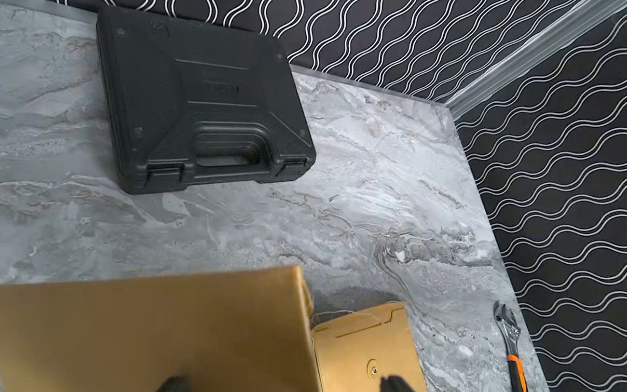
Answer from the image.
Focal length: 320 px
Prompt: Does pixel (x=557, y=125) or pixel (x=158, y=193) sit farther from the camera? Answer in a sentence.
Response: That would be pixel (x=557, y=125).

Prompt: farther from camera: pixel (x=574, y=123) than pixel (x=308, y=261)? (yes/no)
Response: Yes.

Prompt: What's the depth to pixel (x=326, y=152)? Tell me briefly.
Response: Approximately 0.522 m.

Prompt: What's the depth of pixel (x=493, y=56) in this frame? Answer in a sentence.
Response: The depth is 0.720 m.

Prompt: How far does pixel (x=574, y=123) sit from pixel (x=557, y=125)? Tell me briefly.
Response: 0.027 m

Prompt: From this vantage point, how far off is pixel (x=18, y=273)? Tell me briefly.
Response: 0.260 m, roughly.

Prompt: How far off is pixel (x=158, y=193) from pixel (x=18, y=273)? Tell me briefly.
Response: Estimated: 0.142 m.

